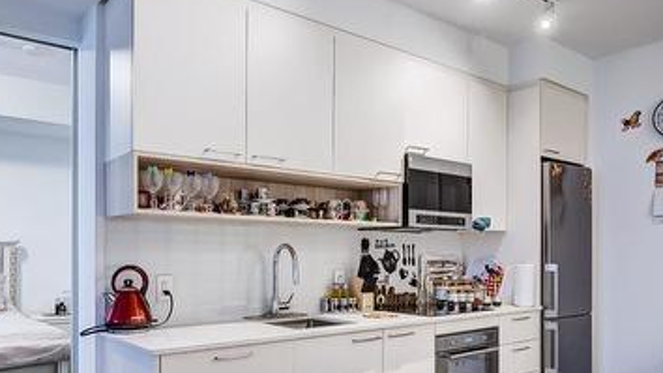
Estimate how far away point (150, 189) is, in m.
2.238
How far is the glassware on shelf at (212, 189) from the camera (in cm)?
248.6
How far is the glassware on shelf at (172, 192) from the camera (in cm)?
231.8
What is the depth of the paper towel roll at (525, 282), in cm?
350.2
